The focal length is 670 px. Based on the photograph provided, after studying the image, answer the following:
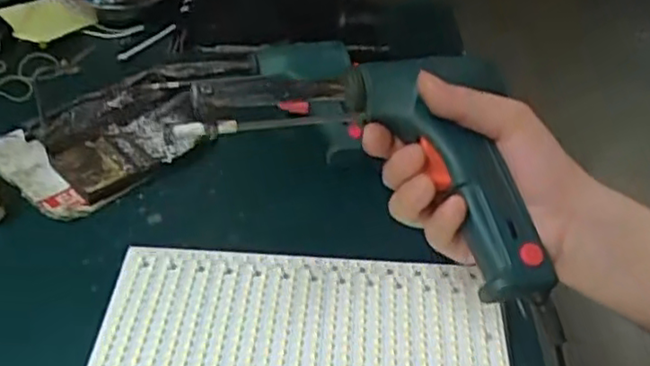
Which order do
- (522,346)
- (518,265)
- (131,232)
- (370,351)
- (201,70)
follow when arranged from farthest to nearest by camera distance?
1. (201,70)
2. (131,232)
3. (522,346)
4. (370,351)
5. (518,265)

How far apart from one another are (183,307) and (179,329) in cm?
1.6

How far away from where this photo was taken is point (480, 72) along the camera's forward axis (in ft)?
1.218

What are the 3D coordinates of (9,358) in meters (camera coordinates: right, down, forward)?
(-0.188, 0.105, 0.401)

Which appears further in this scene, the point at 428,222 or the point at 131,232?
the point at 131,232

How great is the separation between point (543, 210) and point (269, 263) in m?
0.175

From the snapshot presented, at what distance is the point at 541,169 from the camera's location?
1.182ft

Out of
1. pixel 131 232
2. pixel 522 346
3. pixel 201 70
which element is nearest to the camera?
pixel 522 346

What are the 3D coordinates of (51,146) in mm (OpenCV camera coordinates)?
(-212, -28, 521)

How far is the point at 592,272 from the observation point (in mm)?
365

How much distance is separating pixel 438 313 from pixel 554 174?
4.42 inches

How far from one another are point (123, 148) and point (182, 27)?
186 millimetres

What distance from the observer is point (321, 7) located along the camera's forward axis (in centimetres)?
66.9

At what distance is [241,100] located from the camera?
0.350 meters

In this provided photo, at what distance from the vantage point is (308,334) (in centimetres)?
39.5

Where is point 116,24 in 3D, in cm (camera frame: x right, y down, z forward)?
(-20.9, -15.9, 67.4)

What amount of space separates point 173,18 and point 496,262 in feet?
1.495

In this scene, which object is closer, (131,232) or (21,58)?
(131,232)

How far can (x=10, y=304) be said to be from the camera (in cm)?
42.9

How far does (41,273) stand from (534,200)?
1.050 ft

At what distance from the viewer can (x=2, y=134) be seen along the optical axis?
545 mm

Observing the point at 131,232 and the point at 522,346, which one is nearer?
the point at 522,346

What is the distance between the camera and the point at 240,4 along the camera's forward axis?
64.5 cm
